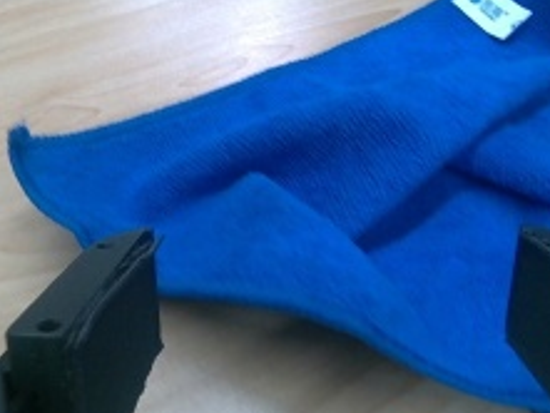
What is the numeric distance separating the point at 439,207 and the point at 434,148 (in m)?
0.027

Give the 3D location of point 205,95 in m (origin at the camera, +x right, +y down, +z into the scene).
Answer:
(-0.029, -0.046, 0.229)

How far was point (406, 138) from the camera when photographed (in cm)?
18.4

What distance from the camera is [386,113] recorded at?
7.32 inches

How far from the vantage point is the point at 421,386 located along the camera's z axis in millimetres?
163

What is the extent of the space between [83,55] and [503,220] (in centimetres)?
19.7

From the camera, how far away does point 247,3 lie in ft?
0.957

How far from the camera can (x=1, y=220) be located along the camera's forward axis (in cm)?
19.2

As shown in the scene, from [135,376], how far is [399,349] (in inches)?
2.77

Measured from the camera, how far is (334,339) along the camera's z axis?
0.561 feet

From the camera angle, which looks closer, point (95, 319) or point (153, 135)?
point (95, 319)

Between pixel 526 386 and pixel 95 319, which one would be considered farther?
pixel 526 386

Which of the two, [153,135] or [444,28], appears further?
[444,28]

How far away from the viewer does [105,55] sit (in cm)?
25.5

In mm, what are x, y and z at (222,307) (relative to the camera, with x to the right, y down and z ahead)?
(-17, 33, 176)

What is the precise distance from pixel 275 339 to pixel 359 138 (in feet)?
0.243

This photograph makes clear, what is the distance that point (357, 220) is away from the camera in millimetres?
181
